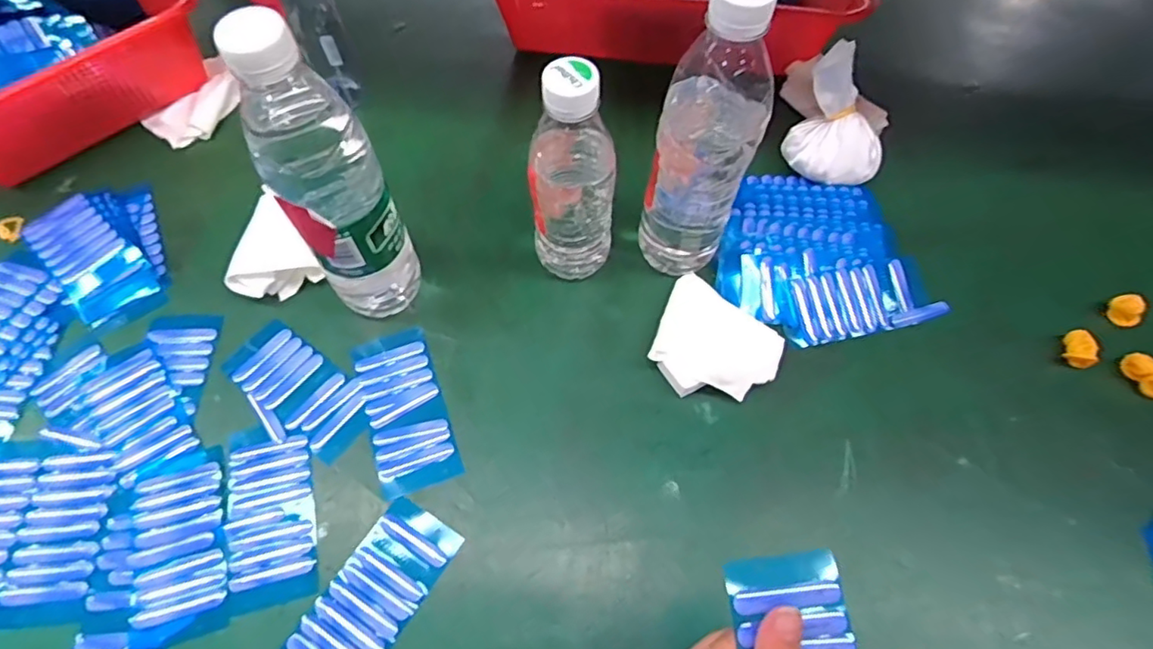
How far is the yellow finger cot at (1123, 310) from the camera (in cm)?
46.5
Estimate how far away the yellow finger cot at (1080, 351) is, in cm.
45.0
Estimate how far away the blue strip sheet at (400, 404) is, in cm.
43.0
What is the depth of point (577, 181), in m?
0.382
